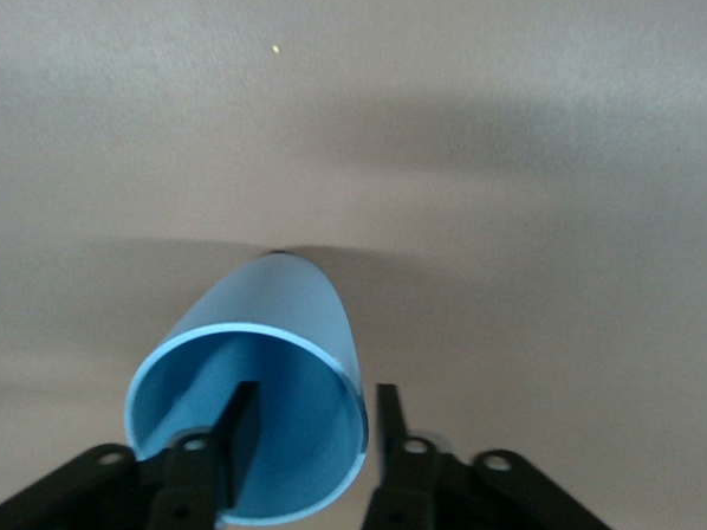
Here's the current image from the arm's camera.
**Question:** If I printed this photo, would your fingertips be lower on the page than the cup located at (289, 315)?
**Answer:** Yes.

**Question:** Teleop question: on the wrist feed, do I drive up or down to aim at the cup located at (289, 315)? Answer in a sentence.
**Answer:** Go up.

